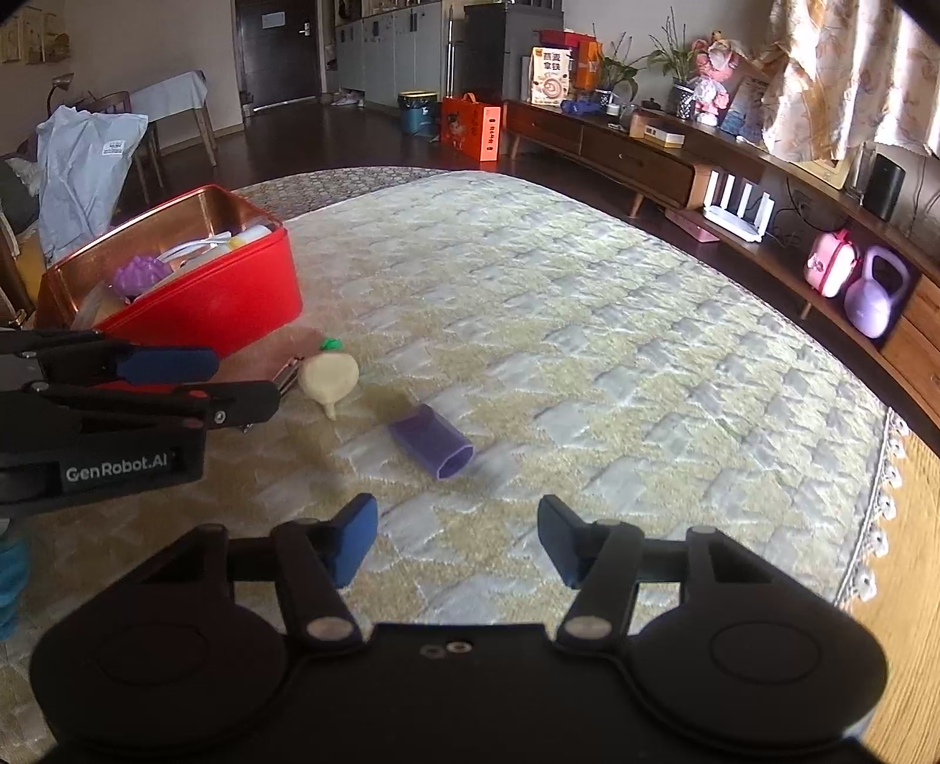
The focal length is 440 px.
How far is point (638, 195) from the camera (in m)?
1.523
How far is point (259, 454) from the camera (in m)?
0.198
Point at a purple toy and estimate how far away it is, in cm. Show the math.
Position in the image: (442, 449)
Endpoints: (407, 416), (462, 468)
Apparent span = sqrt((462 - 407)^2 + (468 - 416)^2) = 76 px
Actual span ≈ 3.5 cm
Depth = focal length * actual span / apparent span = 440 * 3.5 / 76 = 20.3 cm
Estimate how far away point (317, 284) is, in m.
0.301
